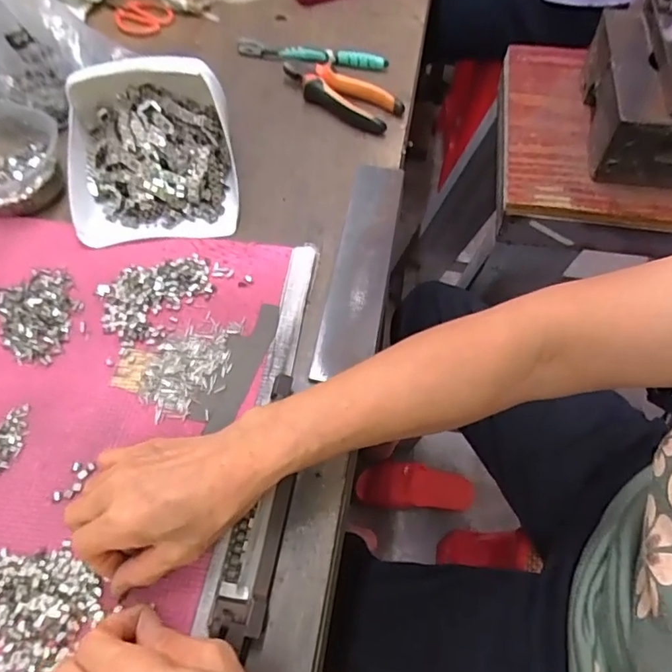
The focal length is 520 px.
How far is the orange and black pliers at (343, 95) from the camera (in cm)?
59.2
